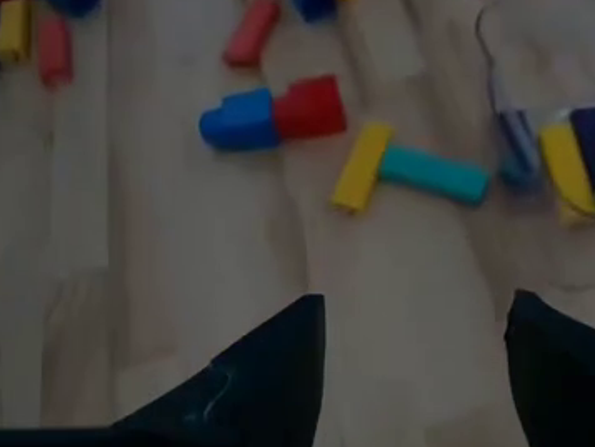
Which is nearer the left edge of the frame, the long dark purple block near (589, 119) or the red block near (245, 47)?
The red block
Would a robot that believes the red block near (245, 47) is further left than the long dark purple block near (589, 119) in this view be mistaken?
No
